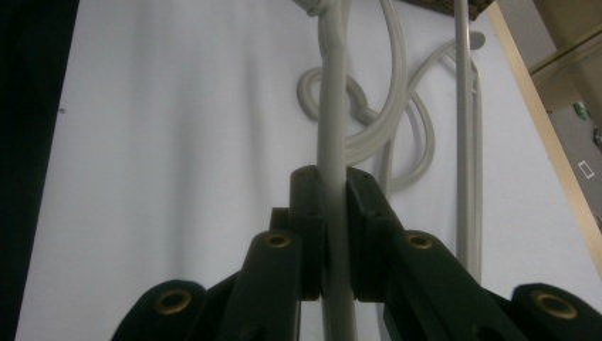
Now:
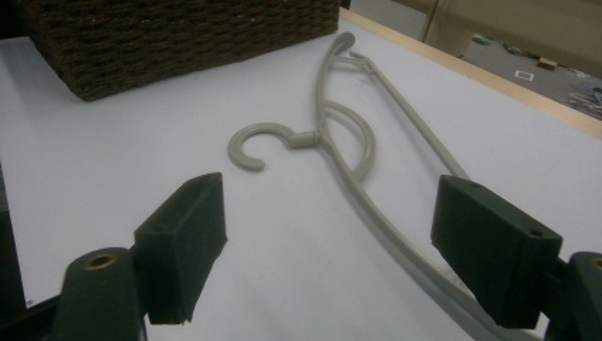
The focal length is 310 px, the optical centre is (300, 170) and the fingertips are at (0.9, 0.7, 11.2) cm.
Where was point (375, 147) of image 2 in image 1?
[426, 169]
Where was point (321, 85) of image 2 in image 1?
[421, 74]
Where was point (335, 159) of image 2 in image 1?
[386, 154]
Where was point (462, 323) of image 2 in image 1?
out of view
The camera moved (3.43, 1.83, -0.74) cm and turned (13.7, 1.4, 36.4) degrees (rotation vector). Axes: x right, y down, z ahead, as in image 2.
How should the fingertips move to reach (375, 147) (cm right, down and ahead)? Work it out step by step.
Same point in image 1: (426, 169)
Lens distortion: small
With the camera's turn undone = (426, 169) rotated by (-13.7, -1.4, -36.4) degrees = (415, 166)
Parallax in x = 415 - 375 = 40 px
Pixels from centre = 415 - 300 = 115 px
Depth = (focal length * move right - pixels from centre * move ahead) / parallax = (310 * 3.43 - 115 * (-0.74)) / 40 = (1063.3 - (-85.1)) / 40 = 1148.4 / 40 = 28.7 cm
Right of the camera = (x - centre x) * depth / focal length = (375 - 300) * 28.7 / 310 = 6.9 cm
Down from the camera = (y - centre y) * depth / focal length = (147 - 170) * 28.7 / 310 = -2.1 cm
From the fingertips = (right, down, depth) - fingertips = (6.9, -2.1, 28.7) - (0.9, 0.7, 11.2) = (6.0, -2.8, 17.5) cm
Between the fingers? no
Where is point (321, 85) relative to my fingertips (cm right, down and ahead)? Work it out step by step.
Same point in image 1: (421, 74)
Lens distortion: small
With the camera's turn undone = (421, 74) rotated by (-13.7, -1.4, -36.4) degrees = (352, 101)
Parallax in x = 352 - 321 = 31 px
Pixels from centre = 352 - 300 = 52 px
Depth = (focal length * move right - pixels from centre * move ahead) / parallax = (310 * 3.43 - 52 * (-0.74)) / 31 = (1063.3 - (-38.48)) / 31 = 1101.78 / 31 = 35.5 cm
Right of the camera = (x - centre x) * depth / focal length = (321 - 300) * 35.5 / 310 = 2.4 cm
Down from the camera = (y - centre y) * depth / focal length = (85 - 170) * 35.5 / 310 = -9.7 cm
From the fingertips = (right, down, depth) - fingertips = (2.4, -9.7, 35.5) - (0.9, 0.7, 11.2) = (1.5, -10.4, 24.3) cm
Between the fingers? no
